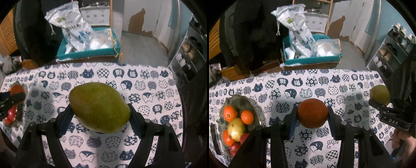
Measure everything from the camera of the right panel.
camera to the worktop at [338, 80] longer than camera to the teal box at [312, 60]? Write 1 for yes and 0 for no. 0
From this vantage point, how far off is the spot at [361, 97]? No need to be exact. 30 cm.
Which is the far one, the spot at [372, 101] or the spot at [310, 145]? The spot at [310, 145].
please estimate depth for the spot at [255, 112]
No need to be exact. 19 cm.
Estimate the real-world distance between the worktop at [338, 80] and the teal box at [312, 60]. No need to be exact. 18 cm.
